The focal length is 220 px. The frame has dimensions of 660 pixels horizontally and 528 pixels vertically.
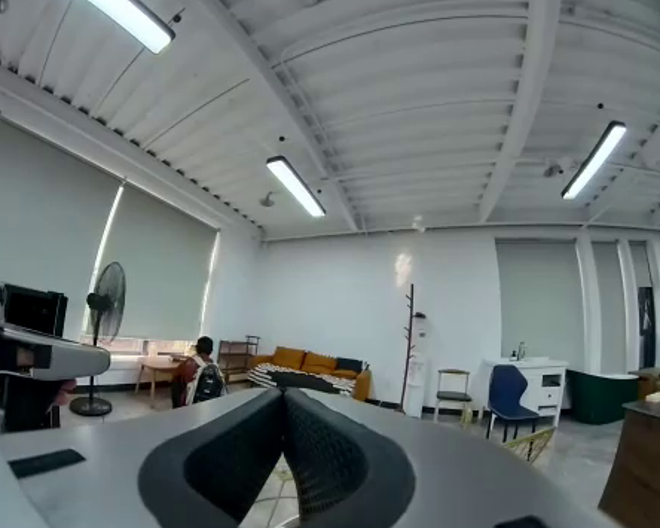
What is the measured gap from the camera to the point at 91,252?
1654 millimetres

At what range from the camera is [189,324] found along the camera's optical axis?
2.887 m

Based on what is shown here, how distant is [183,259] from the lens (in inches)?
112.93

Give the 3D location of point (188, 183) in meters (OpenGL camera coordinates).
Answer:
(-1.933, 1.169, -2.665)

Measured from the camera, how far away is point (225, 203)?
335.7 centimetres

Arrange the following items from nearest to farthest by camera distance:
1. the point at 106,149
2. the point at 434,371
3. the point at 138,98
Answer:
the point at 138,98 < the point at 106,149 < the point at 434,371

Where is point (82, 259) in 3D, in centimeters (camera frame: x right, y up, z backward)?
(-266.0, 9.5, -155.4)

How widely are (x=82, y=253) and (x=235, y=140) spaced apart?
7.038 feet

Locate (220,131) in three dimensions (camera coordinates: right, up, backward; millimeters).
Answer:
(-1050, 1378, -1943)

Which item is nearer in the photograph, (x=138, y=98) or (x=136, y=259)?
(x=138, y=98)

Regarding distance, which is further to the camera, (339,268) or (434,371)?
(339,268)

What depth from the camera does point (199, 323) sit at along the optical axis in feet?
10.070

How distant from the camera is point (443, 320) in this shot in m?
3.037

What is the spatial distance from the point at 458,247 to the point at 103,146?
4.768 metres

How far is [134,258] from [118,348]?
118.8 cm

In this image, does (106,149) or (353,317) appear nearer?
(106,149)

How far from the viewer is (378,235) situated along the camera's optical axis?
3.739 meters

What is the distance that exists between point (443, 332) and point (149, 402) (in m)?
3.766

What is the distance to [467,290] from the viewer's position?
3.054 meters

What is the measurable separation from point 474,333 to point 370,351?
146.8cm

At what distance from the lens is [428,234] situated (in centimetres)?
346.7

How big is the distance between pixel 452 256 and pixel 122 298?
13.557ft

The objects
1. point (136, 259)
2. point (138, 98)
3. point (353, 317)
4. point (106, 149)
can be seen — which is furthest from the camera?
point (353, 317)
